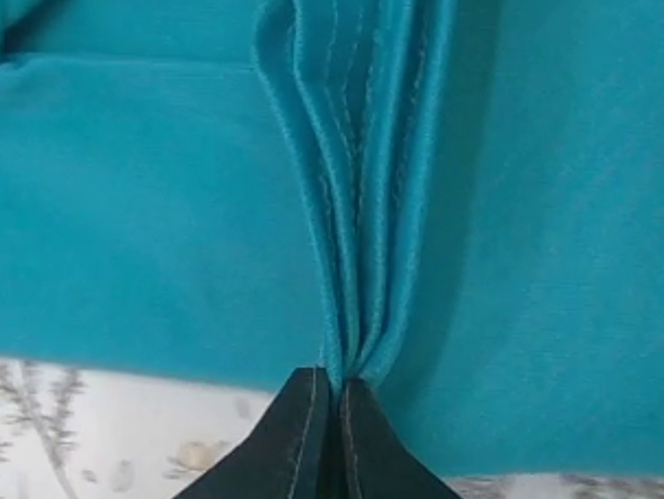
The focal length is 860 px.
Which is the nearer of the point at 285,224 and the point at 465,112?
the point at 465,112

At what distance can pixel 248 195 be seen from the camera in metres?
0.227

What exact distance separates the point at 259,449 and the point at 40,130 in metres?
0.175

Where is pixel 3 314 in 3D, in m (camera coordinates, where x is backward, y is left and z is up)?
(-0.254, 0.097, -0.019)

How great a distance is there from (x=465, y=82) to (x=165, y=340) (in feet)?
0.393

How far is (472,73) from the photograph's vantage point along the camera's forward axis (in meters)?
0.159

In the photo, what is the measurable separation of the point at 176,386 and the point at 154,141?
6.9 cm

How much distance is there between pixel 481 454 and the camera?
0.528 ft

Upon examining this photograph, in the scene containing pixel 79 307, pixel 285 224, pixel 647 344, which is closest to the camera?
pixel 647 344

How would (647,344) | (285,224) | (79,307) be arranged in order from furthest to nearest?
(79,307) → (285,224) → (647,344)

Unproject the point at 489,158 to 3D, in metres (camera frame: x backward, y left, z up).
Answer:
(-0.159, -0.029, 0.017)

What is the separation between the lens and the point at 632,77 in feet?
0.513

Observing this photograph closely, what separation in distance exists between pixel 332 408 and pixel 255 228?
0.110m

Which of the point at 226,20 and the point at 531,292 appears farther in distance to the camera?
the point at 226,20

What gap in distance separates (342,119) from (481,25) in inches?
1.21

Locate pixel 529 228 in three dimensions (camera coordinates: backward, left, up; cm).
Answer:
(-15.8, -3.6, 0.4)

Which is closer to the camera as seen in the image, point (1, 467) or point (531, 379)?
point (531, 379)

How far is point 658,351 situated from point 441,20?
7.2 centimetres

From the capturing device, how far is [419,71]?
15.8 cm

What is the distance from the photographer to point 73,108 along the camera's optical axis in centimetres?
24.8

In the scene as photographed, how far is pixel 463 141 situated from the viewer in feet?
0.521

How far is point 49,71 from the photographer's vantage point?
0.248 metres

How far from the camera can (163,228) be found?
23.8 centimetres
